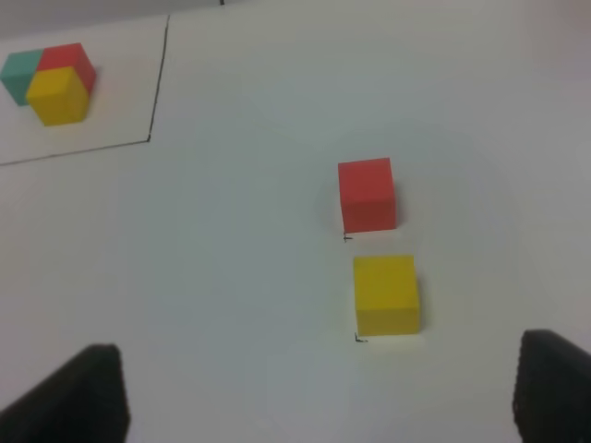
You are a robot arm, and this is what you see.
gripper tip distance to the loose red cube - 30 cm
